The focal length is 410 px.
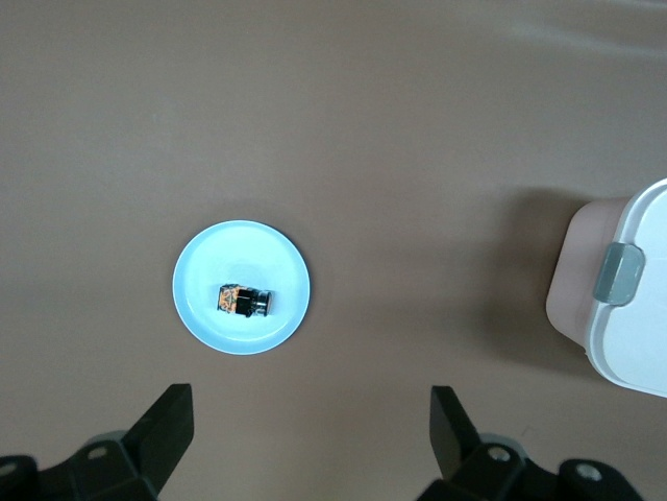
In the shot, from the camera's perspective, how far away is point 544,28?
538mm

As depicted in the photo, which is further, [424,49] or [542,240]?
[542,240]

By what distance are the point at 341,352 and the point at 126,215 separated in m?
0.354

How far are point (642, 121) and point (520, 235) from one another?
0.749 feet

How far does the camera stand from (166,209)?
550mm

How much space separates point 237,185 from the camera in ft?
1.803

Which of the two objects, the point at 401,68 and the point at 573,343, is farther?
the point at 573,343

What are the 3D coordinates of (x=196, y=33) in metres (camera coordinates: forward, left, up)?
(0.524, 0.183, 0.289)

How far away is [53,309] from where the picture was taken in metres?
0.560

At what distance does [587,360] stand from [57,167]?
0.800 metres

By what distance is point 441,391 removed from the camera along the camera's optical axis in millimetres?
142

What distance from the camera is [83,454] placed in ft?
0.339

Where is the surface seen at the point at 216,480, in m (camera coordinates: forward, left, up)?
(0.599, 0.180, -0.337)

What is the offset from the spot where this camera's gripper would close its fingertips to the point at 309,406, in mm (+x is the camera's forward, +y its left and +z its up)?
(427, 30, -160)

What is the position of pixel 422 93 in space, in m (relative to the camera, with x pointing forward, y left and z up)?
(0.543, -0.116, 0.218)

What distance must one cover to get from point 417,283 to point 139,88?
459 mm

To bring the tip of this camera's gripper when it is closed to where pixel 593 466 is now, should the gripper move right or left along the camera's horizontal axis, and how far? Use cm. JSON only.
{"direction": "right", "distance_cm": 7.2}

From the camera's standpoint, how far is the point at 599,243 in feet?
1.539

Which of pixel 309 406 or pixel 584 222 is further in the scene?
pixel 309 406

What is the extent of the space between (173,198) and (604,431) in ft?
2.377

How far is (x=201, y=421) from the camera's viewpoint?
58.8cm

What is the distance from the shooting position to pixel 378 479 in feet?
1.996

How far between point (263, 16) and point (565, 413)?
0.713 meters

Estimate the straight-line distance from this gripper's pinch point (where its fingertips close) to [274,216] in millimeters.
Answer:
415

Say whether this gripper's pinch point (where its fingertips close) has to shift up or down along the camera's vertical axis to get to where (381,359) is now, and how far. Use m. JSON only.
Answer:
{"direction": "down", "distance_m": 0.089}
